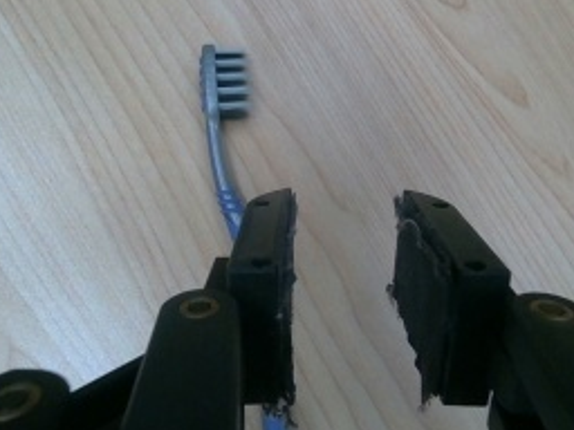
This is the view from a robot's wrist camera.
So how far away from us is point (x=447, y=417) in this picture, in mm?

190 millimeters

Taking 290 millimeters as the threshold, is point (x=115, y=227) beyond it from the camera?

No

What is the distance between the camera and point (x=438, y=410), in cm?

18.9 centimeters

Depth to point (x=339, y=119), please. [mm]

196 millimeters

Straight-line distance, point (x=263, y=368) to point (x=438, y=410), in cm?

13.7 centimeters

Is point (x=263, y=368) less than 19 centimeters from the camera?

Yes

